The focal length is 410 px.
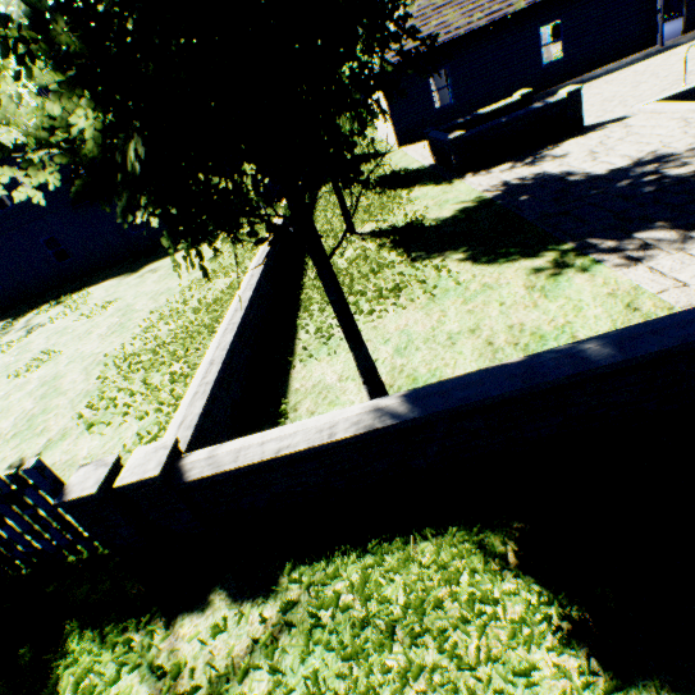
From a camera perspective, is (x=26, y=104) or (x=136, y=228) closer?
(x=26, y=104)

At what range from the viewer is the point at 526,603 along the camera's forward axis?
8.60ft

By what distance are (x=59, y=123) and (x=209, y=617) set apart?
3.68 meters

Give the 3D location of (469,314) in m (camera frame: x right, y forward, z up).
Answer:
(1.64, 5.62, 0.46)

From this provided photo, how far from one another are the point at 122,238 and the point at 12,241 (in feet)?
20.3

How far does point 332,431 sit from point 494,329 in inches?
110

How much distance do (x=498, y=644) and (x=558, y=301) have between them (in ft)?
12.9

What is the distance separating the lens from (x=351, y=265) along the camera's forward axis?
8.67 meters

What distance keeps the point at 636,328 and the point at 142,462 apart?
13.3 feet

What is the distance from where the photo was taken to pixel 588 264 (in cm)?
565

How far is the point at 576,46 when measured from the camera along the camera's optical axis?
60.9 feet

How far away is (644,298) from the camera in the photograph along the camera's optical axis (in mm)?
4666

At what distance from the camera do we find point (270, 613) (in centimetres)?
311

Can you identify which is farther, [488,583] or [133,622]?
[133,622]

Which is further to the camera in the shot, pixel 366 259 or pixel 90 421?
pixel 366 259

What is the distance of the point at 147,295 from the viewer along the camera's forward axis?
519 inches

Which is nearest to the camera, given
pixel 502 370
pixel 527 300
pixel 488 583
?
pixel 488 583

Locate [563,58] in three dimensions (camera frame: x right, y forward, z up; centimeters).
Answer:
(978, 1874, 1316)

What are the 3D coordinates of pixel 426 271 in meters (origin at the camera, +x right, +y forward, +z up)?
(1.38, 7.21, 1.34)

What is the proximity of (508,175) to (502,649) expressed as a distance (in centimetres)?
1029

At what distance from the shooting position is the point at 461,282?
254 inches

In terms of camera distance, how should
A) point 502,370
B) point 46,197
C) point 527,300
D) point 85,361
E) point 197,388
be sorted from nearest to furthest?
point 502,370
point 197,388
point 527,300
point 85,361
point 46,197

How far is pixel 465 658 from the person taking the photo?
2.50m
